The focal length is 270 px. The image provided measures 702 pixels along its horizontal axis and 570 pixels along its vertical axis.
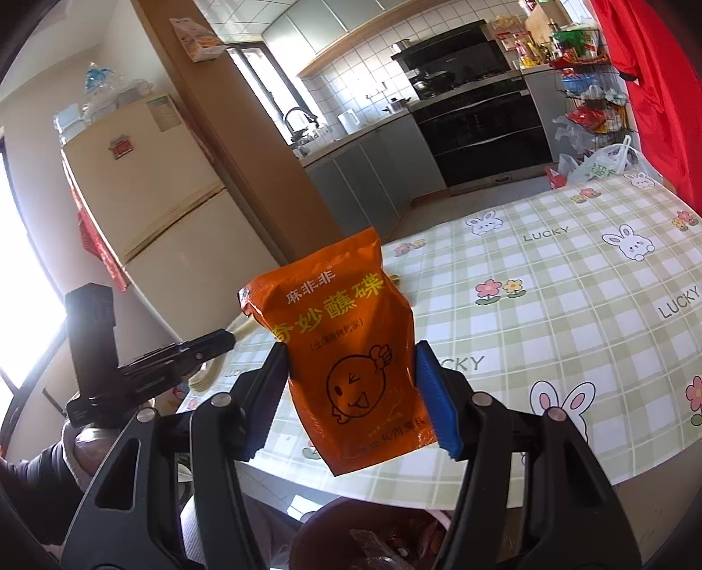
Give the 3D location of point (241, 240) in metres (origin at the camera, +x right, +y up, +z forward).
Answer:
(-0.393, 0.146, 0.907)

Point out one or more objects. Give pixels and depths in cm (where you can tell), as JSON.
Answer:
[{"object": "orange printed snack pouch", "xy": [342, 350], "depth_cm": 12.0}, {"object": "brown bin", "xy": [373, 535]}]

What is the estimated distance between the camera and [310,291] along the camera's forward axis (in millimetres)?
128

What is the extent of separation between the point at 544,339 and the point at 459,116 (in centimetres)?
187.0

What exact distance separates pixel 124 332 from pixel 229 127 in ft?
3.461

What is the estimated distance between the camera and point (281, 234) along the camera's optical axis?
3.276ft

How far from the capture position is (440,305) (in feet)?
1.318

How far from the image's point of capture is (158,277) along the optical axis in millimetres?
668

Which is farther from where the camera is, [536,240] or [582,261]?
[536,240]

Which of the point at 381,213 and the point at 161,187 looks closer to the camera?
the point at 161,187

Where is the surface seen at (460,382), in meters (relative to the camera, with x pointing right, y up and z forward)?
(0.040, -0.037, 0.088)

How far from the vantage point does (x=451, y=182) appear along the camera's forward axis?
1.936m

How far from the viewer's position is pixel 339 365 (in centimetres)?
11.9

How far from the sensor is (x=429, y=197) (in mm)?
2092

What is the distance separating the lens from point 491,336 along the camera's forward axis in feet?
0.993

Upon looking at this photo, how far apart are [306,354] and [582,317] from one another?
0.318 m

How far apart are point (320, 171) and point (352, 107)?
1.557m

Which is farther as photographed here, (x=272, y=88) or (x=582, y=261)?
(x=272, y=88)
